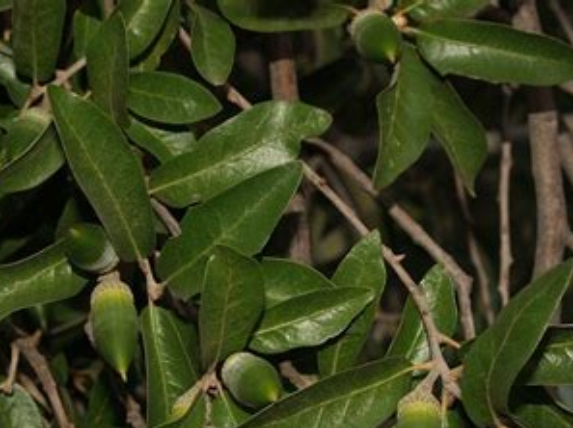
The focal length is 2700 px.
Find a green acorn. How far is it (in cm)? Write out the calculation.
Position in the image: (114, 322)
Endpoints: (109, 274), (124, 378)
Span in pixels = √((124 - 109)² + (378 - 274)²) = 105 px
Physical span ≈ 2.1 cm
Depth = focal length × physical span / span in pixels = 2700 × 2.1 / 105 = 54.0 cm
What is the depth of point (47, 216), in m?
0.606
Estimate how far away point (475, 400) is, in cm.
52.8
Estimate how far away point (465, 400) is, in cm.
53.0
